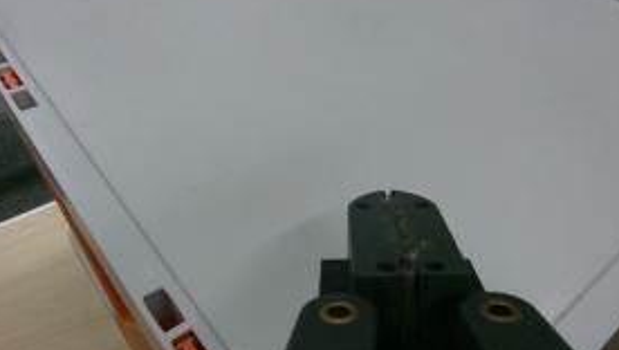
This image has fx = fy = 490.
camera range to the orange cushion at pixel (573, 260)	No orange cushion in view.
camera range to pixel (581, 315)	9.8 centimeters.
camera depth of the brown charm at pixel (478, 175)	Brown charm not visible.
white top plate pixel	(380, 75)
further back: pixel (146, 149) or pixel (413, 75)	Pixel (413, 75).
